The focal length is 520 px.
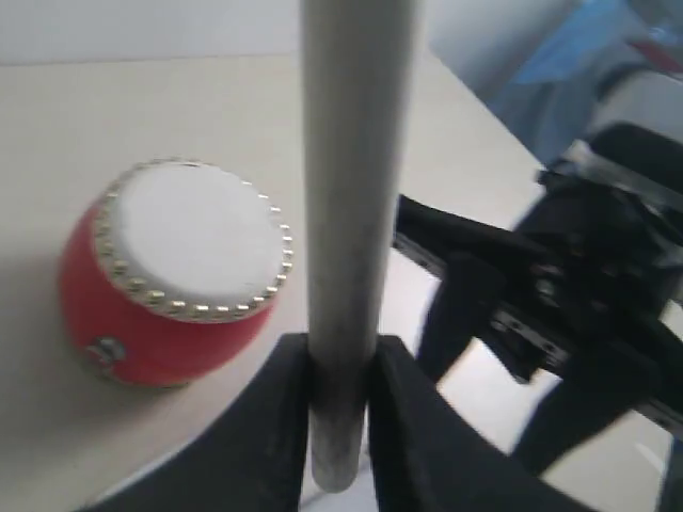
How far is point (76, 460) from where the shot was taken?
313 mm

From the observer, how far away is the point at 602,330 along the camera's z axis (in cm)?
20.1

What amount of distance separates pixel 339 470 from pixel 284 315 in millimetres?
341

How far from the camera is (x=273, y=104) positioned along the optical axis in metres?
0.661

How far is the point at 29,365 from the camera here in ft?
1.095

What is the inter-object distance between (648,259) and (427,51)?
92.1 centimetres

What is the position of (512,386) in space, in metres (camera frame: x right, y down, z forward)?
(0.181, 0.162, 0.553)

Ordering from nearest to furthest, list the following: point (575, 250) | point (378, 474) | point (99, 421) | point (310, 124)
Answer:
point (310, 124)
point (378, 474)
point (575, 250)
point (99, 421)

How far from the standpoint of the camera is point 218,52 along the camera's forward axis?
67.2cm

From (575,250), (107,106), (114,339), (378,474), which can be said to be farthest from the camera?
(107,106)

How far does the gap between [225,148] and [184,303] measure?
298 millimetres

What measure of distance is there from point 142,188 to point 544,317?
24.3cm

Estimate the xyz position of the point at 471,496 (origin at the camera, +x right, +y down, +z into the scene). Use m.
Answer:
(0.015, 0.031, 0.062)

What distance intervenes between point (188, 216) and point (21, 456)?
0.540ft

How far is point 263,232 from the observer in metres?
0.353

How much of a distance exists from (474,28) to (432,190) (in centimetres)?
56.4

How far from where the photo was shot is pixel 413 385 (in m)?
0.092

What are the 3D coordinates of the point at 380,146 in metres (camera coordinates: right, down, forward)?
(0.005, -0.011, 0.068)

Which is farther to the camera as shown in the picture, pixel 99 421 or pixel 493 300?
pixel 99 421

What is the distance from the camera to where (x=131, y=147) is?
0.497 meters

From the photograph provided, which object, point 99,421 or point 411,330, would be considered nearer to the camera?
point 99,421

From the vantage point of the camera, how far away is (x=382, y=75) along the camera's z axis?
0.062 meters

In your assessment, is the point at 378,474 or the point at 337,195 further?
the point at 378,474
